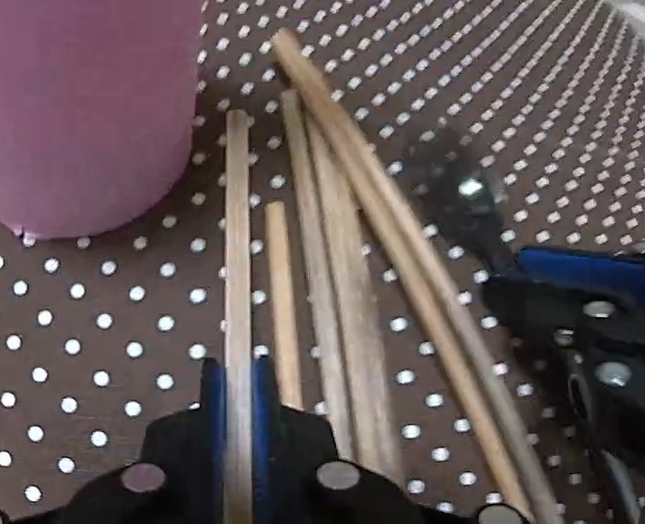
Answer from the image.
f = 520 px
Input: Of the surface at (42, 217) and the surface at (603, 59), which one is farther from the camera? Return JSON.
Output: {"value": "surface at (603, 59)"}
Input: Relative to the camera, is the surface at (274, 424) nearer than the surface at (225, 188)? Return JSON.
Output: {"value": true}
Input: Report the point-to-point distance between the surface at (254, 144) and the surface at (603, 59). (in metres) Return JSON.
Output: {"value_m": 0.243}
